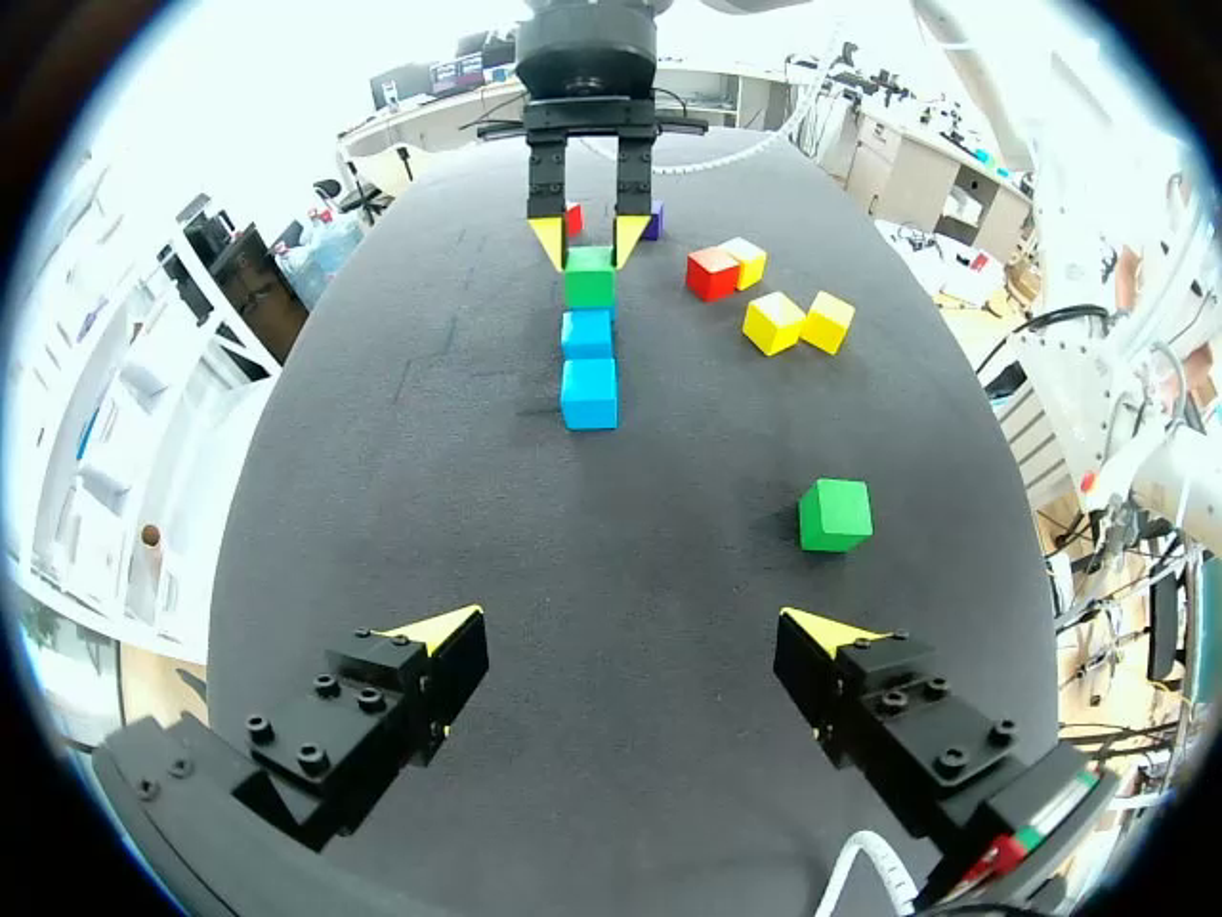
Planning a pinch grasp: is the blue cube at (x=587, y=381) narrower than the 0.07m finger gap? yes
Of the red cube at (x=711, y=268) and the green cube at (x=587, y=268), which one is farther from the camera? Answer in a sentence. Of the green cube at (x=587, y=268) and the red cube at (x=711, y=268), the one farther from the camera is the red cube.
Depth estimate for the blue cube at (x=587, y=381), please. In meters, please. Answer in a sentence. Along the camera's viewing axis, the blue cube at (x=587, y=381) is 0.225m out.
